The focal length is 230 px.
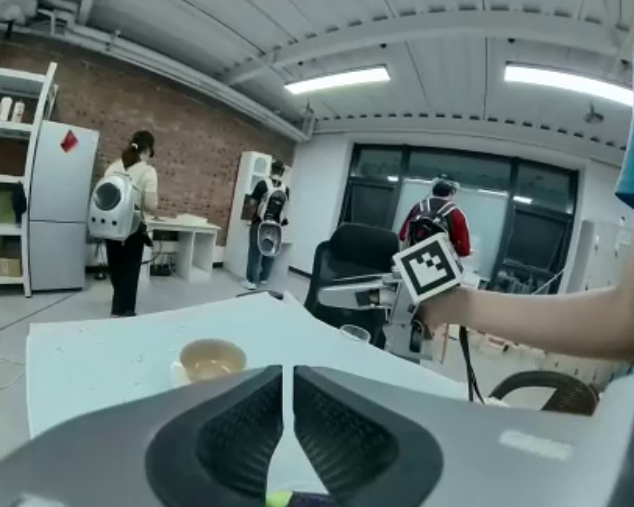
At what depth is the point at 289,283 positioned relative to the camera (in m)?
3.676

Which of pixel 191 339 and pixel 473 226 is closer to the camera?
pixel 191 339

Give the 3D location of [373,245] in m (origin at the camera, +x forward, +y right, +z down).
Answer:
(1.073, 0.260, -0.036)

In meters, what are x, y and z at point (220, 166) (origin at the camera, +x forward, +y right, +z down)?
(3.141, -1.379, -1.293)

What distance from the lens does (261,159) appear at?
3.314 m

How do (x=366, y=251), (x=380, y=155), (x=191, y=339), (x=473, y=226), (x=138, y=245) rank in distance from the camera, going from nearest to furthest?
1. (x=191, y=339)
2. (x=366, y=251)
3. (x=138, y=245)
4. (x=473, y=226)
5. (x=380, y=155)

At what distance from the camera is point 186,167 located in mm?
2712

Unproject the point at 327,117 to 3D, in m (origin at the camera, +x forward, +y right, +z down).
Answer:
(3.775, 0.217, -2.348)

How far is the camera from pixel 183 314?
54.5 cm

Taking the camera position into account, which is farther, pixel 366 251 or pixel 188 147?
pixel 188 147

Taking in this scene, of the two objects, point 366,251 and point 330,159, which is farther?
point 330,159

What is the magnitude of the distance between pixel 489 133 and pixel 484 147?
0.245 meters

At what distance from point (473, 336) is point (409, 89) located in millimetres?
3115

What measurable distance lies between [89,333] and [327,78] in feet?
8.729

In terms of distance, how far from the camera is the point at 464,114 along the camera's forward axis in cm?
268.2

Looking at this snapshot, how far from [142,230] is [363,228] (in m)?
1.478

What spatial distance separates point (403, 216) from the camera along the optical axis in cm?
371.2

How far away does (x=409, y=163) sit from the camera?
11.854ft

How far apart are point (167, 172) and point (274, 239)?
162.4 centimetres

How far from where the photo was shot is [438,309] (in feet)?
0.922

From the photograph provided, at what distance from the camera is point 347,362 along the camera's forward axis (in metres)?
0.538

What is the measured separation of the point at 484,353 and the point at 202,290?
3.414 metres

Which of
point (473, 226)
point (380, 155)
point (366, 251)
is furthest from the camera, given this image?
point (380, 155)
